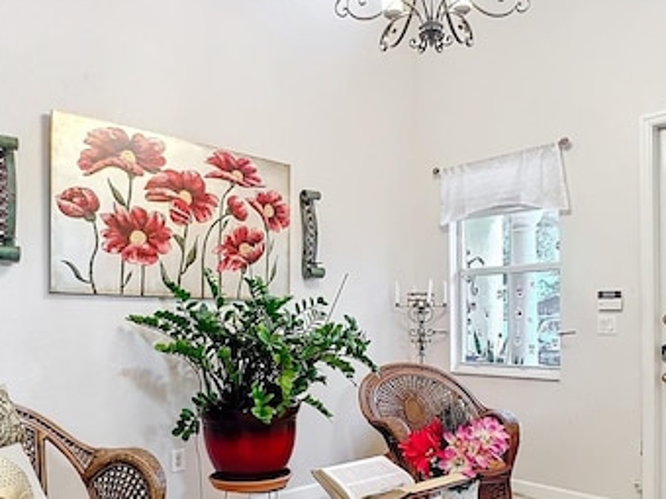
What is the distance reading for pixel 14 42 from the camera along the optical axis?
2981mm

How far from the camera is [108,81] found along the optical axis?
327 centimetres

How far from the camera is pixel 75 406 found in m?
2.96

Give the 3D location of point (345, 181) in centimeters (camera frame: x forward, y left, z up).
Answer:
(432, -9, 46)

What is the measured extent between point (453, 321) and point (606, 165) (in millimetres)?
1477

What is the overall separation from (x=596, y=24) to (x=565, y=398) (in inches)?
90.7

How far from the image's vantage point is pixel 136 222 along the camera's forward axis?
3.26 m

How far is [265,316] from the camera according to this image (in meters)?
3.13

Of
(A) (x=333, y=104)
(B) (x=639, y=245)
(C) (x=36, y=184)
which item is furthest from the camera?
(A) (x=333, y=104)

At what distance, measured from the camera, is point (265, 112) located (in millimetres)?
3926

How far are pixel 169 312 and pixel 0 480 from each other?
1.16m

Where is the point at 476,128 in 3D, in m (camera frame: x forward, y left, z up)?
(4.38, -1.02, 0.84)

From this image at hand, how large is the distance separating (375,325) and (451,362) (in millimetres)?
629

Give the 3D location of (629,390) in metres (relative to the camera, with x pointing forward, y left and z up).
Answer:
(3.48, -1.74, -0.84)

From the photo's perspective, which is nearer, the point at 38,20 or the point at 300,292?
the point at 38,20

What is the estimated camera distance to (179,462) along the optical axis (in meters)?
3.29

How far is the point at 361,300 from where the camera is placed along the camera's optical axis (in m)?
4.33

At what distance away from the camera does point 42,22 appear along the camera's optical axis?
3082 millimetres

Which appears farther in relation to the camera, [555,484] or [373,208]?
[373,208]

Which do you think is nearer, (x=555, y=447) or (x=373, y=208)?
(x=555, y=447)

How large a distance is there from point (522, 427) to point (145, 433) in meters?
2.44

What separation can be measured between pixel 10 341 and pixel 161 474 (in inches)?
41.4

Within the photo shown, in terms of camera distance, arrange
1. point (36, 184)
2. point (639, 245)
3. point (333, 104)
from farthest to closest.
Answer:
point (333, 104)
point (639, 245)
point (36, 184)
